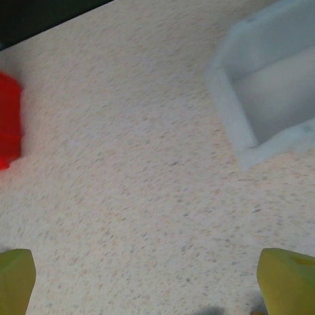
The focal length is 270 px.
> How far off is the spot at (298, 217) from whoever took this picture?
26.3 cm.
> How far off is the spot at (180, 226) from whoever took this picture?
30.1 cm.
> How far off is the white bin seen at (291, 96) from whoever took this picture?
29.3 cm.
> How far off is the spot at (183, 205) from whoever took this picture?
30.6 cm.
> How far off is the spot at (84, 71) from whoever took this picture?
41.4 cm.
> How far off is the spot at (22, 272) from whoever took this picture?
8.2 cm.
